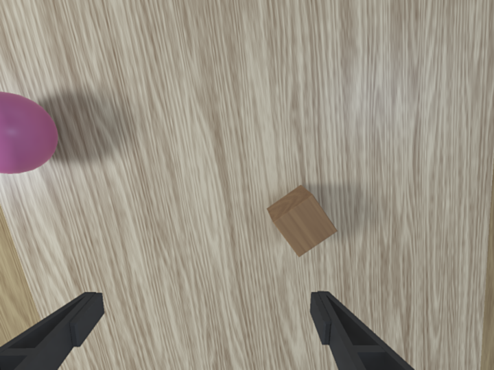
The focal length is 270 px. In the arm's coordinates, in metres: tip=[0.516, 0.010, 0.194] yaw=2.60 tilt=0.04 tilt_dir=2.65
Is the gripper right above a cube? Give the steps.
Cube: pixel (301, 220)
Where the gripper would land: (222, 181)
Gap right in the picture ≈ 0.072 m
Gap up in the picture ≈ -0.028 m
Picture right, in the arm's axes = (cos(yaw), sin(yaw)) = (cos(2.60), sin(2.60)) = (-0.857, 0.516)
Picture up, in the arm's axes = (-sin(yaw), cos(yaw)) = (-0.516, -0.857)
Move = gap right × picture right + gap up × picture up = 0.072 × (-0.857, 0.516) + (-0.028) × (-0.516, -0.857) = (-0.047, 0.061) m
Target = tip + move = (0.516, 0.010) + (-0.047, 0.061) = (0.469, 0.071) m
Length of the move = √((-0.047)² + 0.061²) = 0.077 m
Lined up (within 0.02 m)? 0.077 ≥ 0.02, so no
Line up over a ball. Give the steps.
Ball: pixel (25, 134)
Where the gripper would land: (222, 181)
Gap right in the picture ≈ -0.149 m
Gap up in the picture ≈ 0.048 m
Picture right, in the arm's axes = (cos(yaw), sin(yaw)) = (cos(2.60), sin(2.60)) = (-0.857, 0.516)
Picture up, in the arm's axes = (-sin(yaw), cos(yaw)) = (-0.516, -0.857)
Move = gap right × picture right + gap up × picture up = -0.149 × (-0.857, 0.516) + 0.048 × (-0.516, -0.857) = (0.103, -0.118) m
Target = tip + move = (0.516, 0.010) + (0.103, -0.118) = (0.619, -0.108) m
Length of the move = √(0.103² + (-0.118)²) = 0.157 m
Lined up to begin with (within 0.02 m)? 0.157 ≥ 0.02, so no
